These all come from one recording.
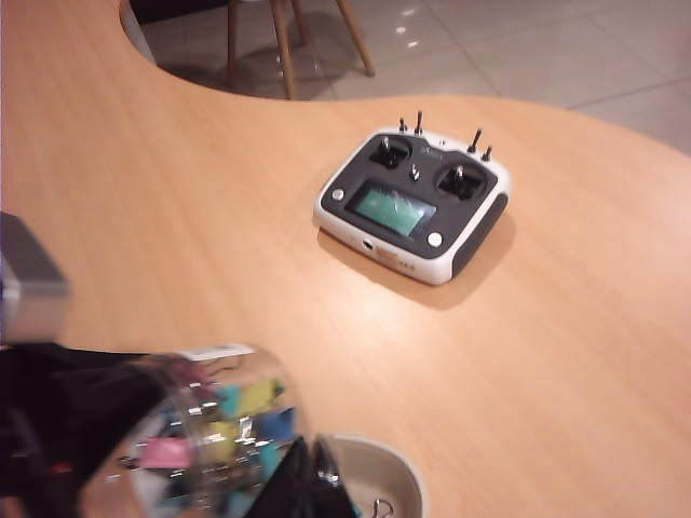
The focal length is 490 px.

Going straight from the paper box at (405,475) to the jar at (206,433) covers 18.5 centimeters.
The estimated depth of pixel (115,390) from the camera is 23.3 centimeters.
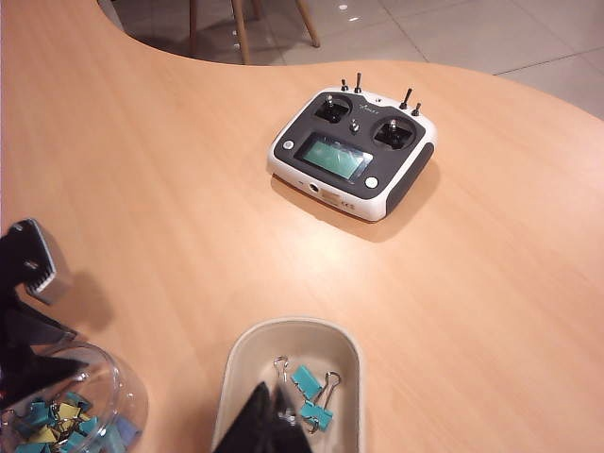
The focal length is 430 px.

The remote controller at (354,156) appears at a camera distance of 49.2 centimeters.
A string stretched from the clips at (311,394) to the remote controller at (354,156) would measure 26.0 centimeters.
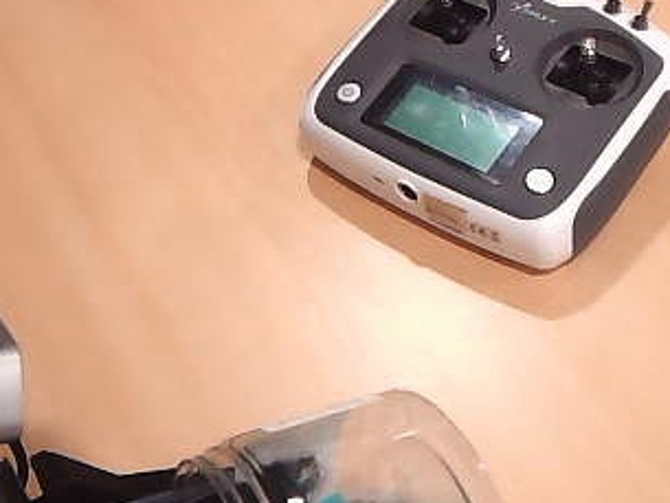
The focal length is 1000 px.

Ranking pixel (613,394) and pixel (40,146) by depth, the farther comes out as pixel (40,146).
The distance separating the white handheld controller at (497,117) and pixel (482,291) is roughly 8.7 centimeters.
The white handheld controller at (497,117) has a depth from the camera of 49.5 centimeters.
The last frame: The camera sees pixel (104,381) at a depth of 49.0 centimeters.
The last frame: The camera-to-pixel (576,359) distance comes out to 45.8 centimeters.
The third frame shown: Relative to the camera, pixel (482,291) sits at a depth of 49.0 centimeters.
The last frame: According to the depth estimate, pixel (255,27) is 64.2 centimeters from the camera.
